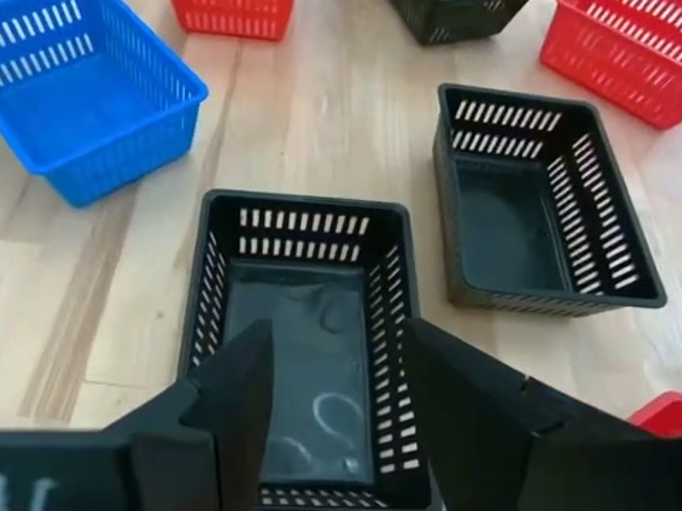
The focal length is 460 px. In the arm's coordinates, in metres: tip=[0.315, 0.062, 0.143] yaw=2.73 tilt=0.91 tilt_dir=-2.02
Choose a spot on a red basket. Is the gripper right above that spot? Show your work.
Red basket: pixel (252, 20)
Spot straight below the gripper: (300, 445)
Error right in the image ≈ -0.039 m
Error up in the image ≈ 0.316 m
Image right, in the arm's axes = (cos(yaw), sin(yaw)) = (cos(2.73), sin(2.73)) = (-0.916, 0.400)
Image up, in the arm's axes = (-sin(yaw), cos(yaw)) = (-0.400, -0.916)
Move = error right · image right + error up · image up = -0.039 · (-0.916, 0.400) + 0.316 · (-0.400, -0.916) = (-0.091, -0.305) m
Target = tip + move = (0.315, 0.062) + (-0.091, -0.305) = (0.224, -0.243) m
Distance to move = √((-0.091)² + (-0.305)²) = 0.318 m
Lined up (within 0.02 m)? 0.318 ≥ 0.02, so no
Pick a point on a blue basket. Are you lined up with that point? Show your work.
Blue basket: pixel (87, 92)
Spot straight below the gripper: (300, 445)
Error right in the image ≈ -0.157 m
Error up in the image ≈ 0.240 m
Image right, in the arm's axes = (cos(yaw), sin(yaw)) = (cos(2.73), sin(2.73)) = (-0.916, 0.400)
Image up, in the arm's axes = (-sin(yaw), cos(yaw)) = (-0.400, -0.916)
Move = error right · image right + error up · image up = -0.157 · (-0.916, 0.400) + 0.240 · (-0.400, -0.916) = (0.048, -0.283) m
Target = tip + move = (0.315, 0.062) + (0.048, -0.283) = (0.363, -0.221) m
Distance to move = √(0.048² + (-0.283)²) = 0.287 m
Lined up (within 0.02 m)? 0.287 ≥ 0.02, so no
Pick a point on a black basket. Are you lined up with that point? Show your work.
Black basket: pixel (549, 256)
Spot straight below the gripper: (300, 445)
Error right in the image ≈ 0.167 m
Error up in the image ≈ 0.120 m
Image right, in the arm's axes = (cos(yaw), sin(yaw)) = (cos(2.73), sin(2.73)) = (-0.916, 0.400)
Image up, in the arm's axes = (-sin(yaw), cos(yaw)) = (-0.400, -0.916)
Move = error right · image right + error up · image up = 0.167 · (-0.916, 0.400) + 0.120 · (-0.400, -0.916) = (-0.201, -0.043) m
Target = tip + move = (0.315, 0.062) + (-0.201, -0.043) = (0.114, 0.019) m
Distance to move = √((-0.201)² + (-0.043)²) = 0.206 m
Lined up (within 0.02 m)? 0.206 ≥ 0.02, so no
